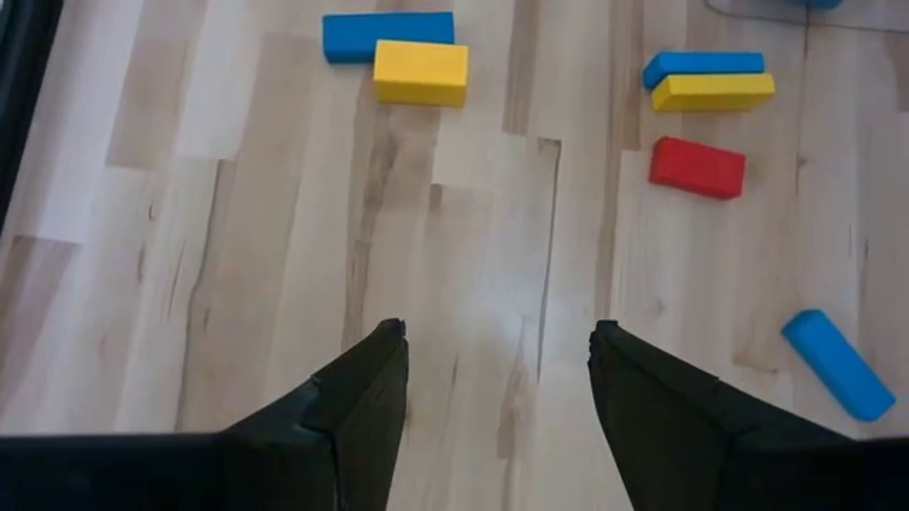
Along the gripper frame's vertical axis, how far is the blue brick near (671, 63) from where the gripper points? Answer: Up: 7.5 cm.
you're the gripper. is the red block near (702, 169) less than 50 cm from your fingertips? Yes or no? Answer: Yes.
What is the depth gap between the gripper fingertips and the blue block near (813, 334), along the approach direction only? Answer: Approximately 17.3 cm.
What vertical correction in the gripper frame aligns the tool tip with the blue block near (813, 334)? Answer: Down: 9.5 cm.
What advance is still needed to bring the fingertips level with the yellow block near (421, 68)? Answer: Approximately 22.6 cm.
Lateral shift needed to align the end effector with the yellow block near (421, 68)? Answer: Left: 3.5 cm.
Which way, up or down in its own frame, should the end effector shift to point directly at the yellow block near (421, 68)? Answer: Up.
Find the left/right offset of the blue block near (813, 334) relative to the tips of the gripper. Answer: Right: 22.6 cm.
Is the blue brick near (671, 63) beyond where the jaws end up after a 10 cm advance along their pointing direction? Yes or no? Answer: Yes.
